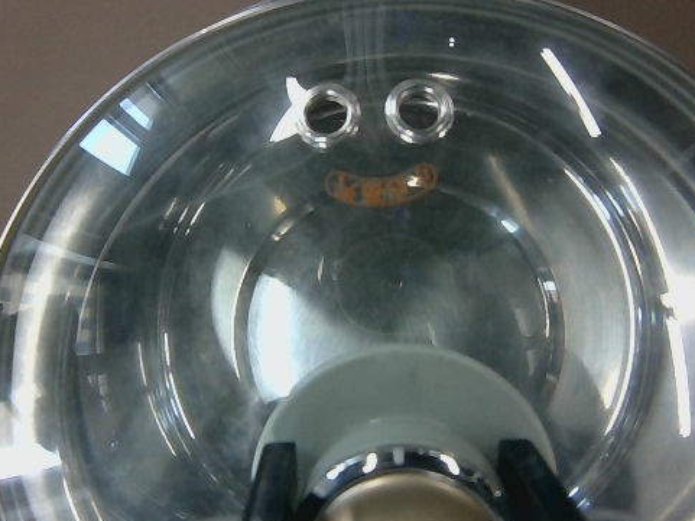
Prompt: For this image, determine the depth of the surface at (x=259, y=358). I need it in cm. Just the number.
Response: 28.3

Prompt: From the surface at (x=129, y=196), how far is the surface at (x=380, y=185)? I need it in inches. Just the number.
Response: 3.8

